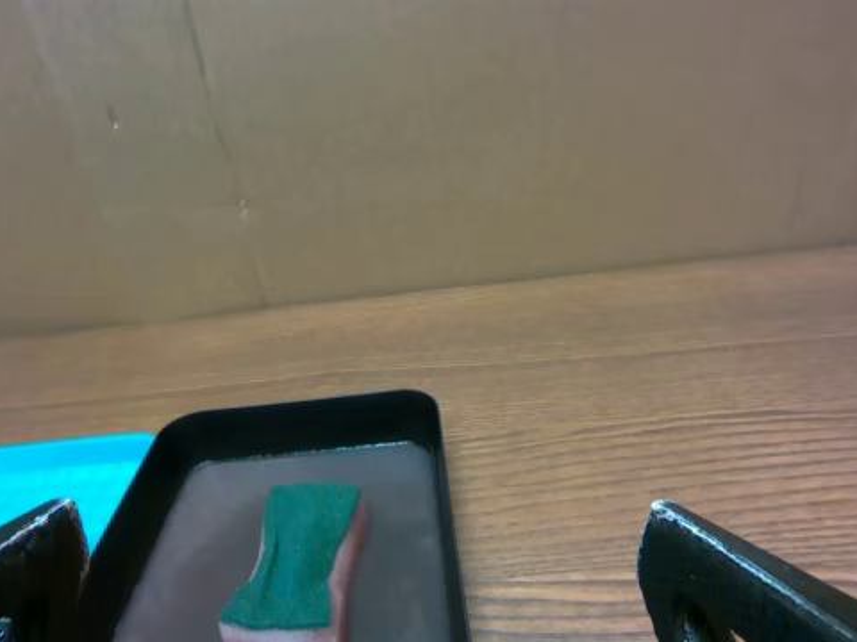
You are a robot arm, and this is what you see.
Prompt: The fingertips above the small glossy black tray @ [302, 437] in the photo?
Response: No.

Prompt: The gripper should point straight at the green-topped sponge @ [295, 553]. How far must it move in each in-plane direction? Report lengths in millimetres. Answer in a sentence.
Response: Centering the claw on the green-topped sponge @ [295, 553] means moving it 33mm to the left and 158mm down.

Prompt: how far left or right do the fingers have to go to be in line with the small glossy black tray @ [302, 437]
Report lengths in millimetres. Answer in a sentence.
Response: The side offset from the fingertips to the small glossy black tray @ [302, 437] works out to 41mm to the left.

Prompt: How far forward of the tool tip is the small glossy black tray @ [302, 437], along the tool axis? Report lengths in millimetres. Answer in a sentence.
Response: The along-axis distance from the fingertips to the small glossy black tray @ [302, 437] works out to 260mm.

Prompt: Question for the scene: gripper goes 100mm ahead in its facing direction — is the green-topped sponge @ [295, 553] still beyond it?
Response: Yes

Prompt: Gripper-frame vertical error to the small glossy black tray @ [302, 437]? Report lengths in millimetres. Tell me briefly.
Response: Shift 171mm down.

